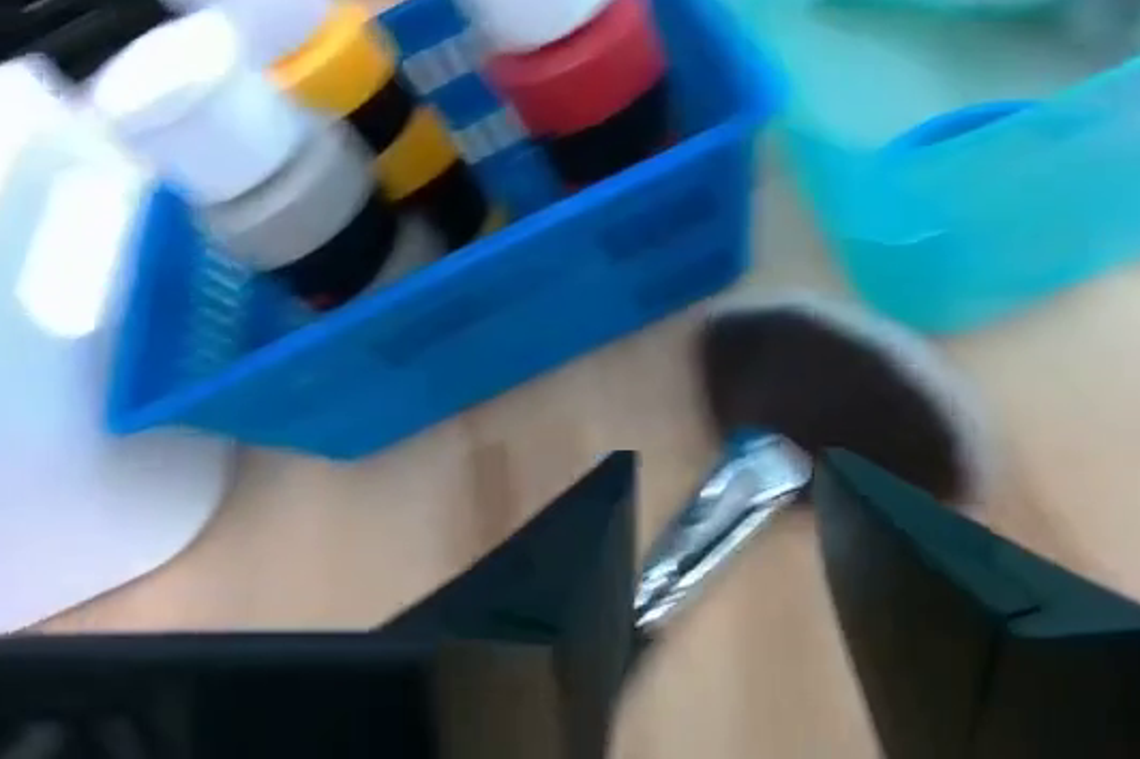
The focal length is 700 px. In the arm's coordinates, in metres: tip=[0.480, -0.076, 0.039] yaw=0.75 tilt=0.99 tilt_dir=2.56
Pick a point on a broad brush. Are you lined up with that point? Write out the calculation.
Broad brush: pixel (746, 496)
Going straight down, the gripper lands at: (796, 572)
Offset right in the image ~ -0.009 m
Offset up in the image ~ 0.017 m
Image right, in the arm's axes = (cos(yaw), sin(yaw)) = (cos(0.75), sin(0.75)) = (0.732, 0.682)
Image up, in the arm's axes = (-sin(yaw), cos(yaw)) = (-0.682, 0.732)
Move = offset right * image right + offset up * image up = -0.009 * (0.732, 0.682) + 0.017 * (-0.682, 0.732) = (-0.018, 0.006) m
Goal = tip + move = (0.480, -0.076) + (-0.018, 0.006) = (0.462, -0.070) m
Length of the move = sqrt((-0.018)**2 + 0.006**2) = 0.019 m
Lined up (within 0.02 m)? 0.019 < 0.02, so yes
